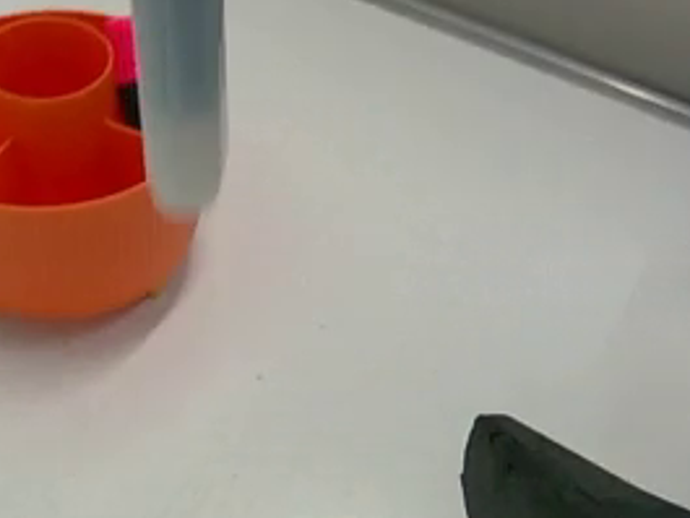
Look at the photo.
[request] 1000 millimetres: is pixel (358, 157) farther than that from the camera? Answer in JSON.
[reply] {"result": false}
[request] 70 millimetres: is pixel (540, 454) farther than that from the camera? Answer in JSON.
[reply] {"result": true}
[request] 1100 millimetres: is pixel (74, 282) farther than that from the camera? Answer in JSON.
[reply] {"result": false}
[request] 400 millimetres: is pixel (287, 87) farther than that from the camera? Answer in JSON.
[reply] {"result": true}
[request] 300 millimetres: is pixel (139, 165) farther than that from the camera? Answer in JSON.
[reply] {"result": true}
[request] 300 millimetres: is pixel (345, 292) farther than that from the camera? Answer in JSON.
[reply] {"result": true}
